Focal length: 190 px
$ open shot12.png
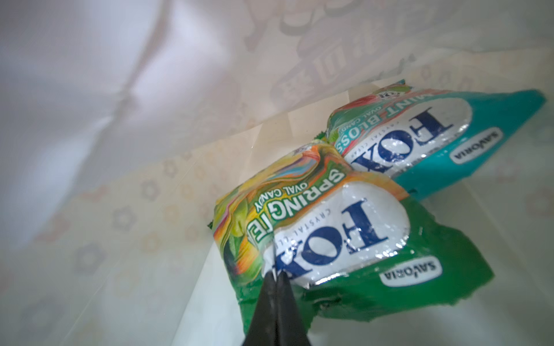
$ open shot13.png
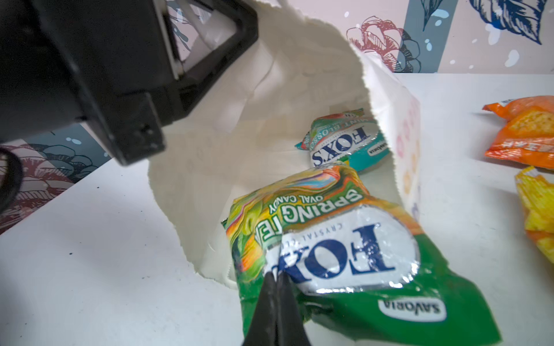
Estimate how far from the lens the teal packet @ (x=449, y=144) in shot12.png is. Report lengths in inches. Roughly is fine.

4 inches

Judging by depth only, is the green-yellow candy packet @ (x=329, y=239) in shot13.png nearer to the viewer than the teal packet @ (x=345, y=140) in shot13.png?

yes

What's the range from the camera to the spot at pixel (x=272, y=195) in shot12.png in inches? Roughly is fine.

4 inches

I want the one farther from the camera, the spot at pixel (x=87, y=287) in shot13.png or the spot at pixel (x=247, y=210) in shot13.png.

the spot at pixel (x=87, y=287) in shot13.png

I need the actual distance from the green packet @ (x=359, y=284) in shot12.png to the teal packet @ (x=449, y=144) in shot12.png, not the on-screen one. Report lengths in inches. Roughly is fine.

3 inches

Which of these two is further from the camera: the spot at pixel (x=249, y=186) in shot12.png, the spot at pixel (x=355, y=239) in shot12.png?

the spot at pixel (x=249, y=186) in shot12.png

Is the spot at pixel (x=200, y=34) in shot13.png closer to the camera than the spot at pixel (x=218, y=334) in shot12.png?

yes

